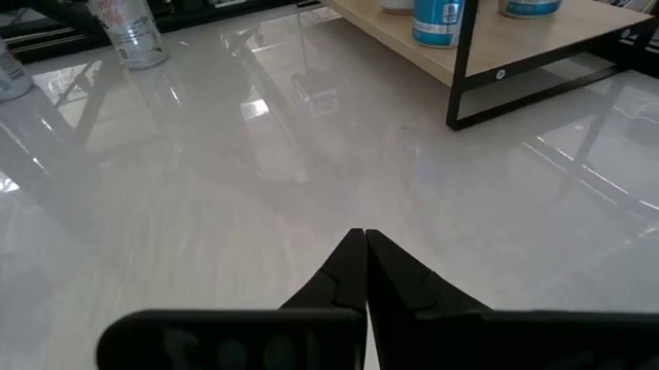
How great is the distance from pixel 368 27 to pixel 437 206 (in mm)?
216

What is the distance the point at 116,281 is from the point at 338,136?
0.183m

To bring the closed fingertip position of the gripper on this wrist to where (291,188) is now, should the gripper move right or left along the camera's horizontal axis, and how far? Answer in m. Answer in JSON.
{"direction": "left", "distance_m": 0.041}

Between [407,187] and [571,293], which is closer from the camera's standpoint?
[571,293]

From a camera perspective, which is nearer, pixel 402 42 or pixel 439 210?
pixel 439 210

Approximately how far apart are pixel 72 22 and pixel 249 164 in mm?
421

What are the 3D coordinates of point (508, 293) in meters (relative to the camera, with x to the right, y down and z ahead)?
(0.087, 0.053, 0.166)

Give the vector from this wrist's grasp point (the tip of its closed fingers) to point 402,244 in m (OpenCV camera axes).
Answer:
(0.029, 0.015, 0.084)

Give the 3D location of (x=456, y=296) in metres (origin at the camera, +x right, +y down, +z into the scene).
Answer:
(0.023, 0.021, 0.064)

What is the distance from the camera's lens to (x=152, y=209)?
0.235 metres

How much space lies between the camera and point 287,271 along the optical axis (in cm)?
18.7

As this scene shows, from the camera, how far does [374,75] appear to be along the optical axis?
0.349 metres

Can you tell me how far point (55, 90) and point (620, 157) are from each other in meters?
0.573

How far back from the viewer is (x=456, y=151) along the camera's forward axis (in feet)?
0.819

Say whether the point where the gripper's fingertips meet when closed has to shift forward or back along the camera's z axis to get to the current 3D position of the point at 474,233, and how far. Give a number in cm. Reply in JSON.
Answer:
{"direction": "forward", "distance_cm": 8.5}

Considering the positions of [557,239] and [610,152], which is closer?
[557,239]

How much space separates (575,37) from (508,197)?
157mm

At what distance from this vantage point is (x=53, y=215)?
0.790ft

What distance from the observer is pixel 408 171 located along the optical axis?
0.783 feet

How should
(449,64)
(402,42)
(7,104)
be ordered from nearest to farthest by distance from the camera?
(449,64) < (402,42) < (7,104)

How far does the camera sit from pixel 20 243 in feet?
0.733

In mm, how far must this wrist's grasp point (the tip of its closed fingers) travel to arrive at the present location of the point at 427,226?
103

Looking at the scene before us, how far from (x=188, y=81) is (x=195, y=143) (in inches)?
5.15

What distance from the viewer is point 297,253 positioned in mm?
196

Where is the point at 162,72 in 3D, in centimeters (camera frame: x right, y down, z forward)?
(-21.2, -14.1, 40.7)

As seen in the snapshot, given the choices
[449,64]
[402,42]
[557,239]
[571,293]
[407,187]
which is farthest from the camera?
[402,42]

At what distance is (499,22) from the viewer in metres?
0.297
